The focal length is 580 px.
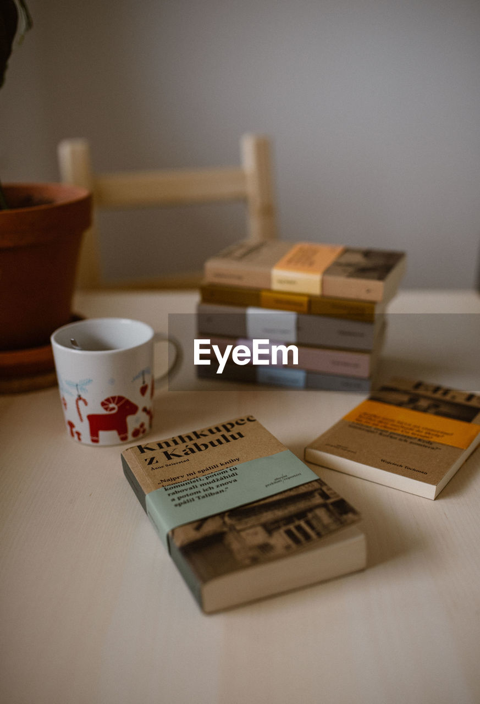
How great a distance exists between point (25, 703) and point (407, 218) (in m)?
2.01

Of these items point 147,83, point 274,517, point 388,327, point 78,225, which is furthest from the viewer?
point 147,83

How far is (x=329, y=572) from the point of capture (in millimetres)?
400

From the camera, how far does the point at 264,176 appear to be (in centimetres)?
114

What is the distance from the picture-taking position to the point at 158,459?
49 centimetres

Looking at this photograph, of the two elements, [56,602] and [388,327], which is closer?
[56,602]

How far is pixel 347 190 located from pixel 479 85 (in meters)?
0.53

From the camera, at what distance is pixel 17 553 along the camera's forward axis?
438 mm

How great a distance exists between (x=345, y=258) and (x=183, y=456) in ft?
1.13

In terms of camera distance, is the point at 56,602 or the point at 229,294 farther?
the point at 229,294

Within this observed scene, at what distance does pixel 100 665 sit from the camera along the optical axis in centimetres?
35

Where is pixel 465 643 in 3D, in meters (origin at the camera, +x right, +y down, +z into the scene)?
(0.14, 0.18, 0.36)

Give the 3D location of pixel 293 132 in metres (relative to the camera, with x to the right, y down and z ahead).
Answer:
(0.18, -0.74, 1.96)

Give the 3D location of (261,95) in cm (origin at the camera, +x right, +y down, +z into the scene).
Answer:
(7, -84, 191)

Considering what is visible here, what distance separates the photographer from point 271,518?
0.42 meters

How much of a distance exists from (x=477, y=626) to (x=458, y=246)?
1.94m

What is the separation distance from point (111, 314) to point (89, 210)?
27cm

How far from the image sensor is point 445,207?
2064mm

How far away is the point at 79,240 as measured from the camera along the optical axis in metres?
0.69

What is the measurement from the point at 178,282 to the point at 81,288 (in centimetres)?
20

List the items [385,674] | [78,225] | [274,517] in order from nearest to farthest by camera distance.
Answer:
[385,674] < [274,517] < [78,225]

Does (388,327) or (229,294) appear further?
(388,327)

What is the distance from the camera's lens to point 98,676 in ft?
1.12
